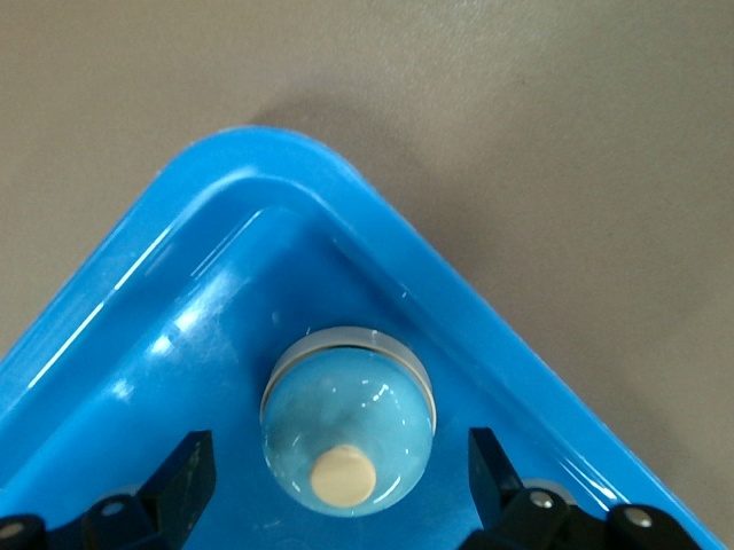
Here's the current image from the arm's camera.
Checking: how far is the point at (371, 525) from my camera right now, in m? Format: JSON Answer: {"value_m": 0.188}
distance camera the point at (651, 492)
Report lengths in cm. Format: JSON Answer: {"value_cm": 14.9}
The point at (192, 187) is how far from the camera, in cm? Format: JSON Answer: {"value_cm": 11.8}
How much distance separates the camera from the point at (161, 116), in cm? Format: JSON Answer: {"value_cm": 14.6}
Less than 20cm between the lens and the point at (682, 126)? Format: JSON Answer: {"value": true}
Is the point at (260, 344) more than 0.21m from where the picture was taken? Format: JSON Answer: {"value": false}
